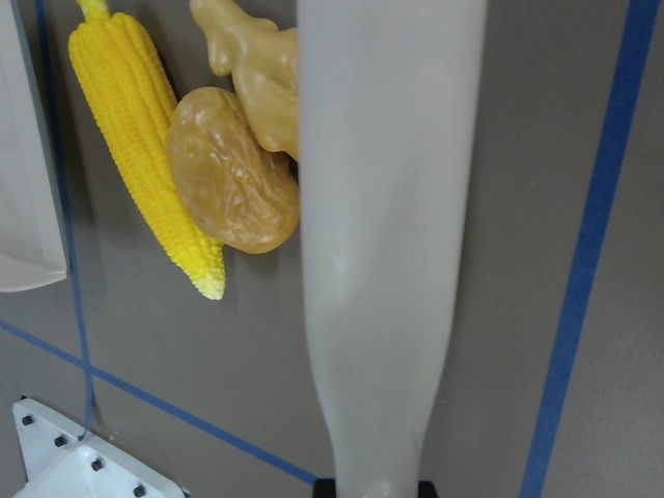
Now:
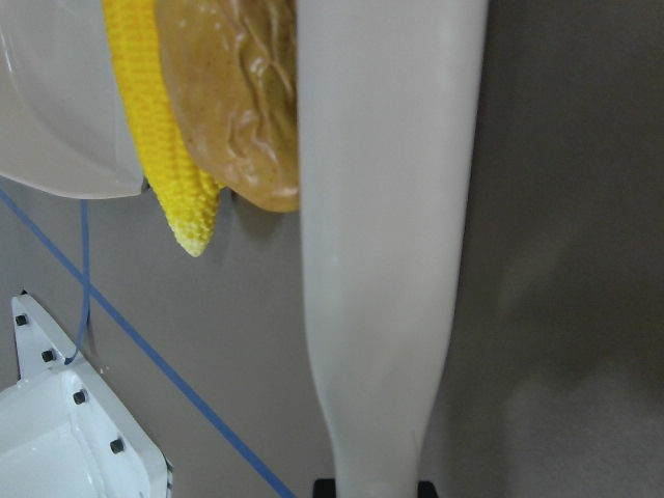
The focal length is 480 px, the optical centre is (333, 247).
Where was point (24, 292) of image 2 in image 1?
[23, 397]
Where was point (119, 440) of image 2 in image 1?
[141, 486]
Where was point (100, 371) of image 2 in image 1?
[109, 439]
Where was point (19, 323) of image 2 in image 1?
[25, 423]
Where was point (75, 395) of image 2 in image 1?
[92, 464]
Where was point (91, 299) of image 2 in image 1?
[94, 378]
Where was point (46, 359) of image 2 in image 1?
[58, 444]
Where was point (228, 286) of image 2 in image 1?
[208, 325]
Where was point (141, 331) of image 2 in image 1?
[144, 387]
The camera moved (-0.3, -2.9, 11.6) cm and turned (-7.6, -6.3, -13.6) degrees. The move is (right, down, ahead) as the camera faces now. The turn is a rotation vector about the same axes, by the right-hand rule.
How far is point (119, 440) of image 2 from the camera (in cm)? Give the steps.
Match in image 1: (141, 486)
Lens distortion: small
Corrected for the turn = (141, 486) rotated by (7.6, 6.3, 13.6) degrees = (168, 363)
Disparity in y = 363 - 440 = -77 px
Pixels from centre = 363 - 247 = 116 px
Depth = (focal length · move down - pixels from centre · move ahead) / disparity = (480 · (-2.9) - 116 · 11.6) / (-77) = (-1392 - 1345.6) / (-77) = -2737.6 / (-77) = 35.6 cm
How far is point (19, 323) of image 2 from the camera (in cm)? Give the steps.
Match in image 1: (25, 423)
Lens distortion: small
Corrected for the turn = (25, 423) rotated by (7.6, 6.3, 13.6) degrees = (80, 282)
Disparity in x = 80 - 19 = 61 px
Pixels from centre = 80 - 333 = -253 px
Depth = (focal length · move right - pixels from centre · move ahead) / disparity = (480 · (-0.3) - (-253) · 11.6) / 61 = (-144 - (-2934.8)) / 61 = 2790.8 / 61 = 45.8 cm
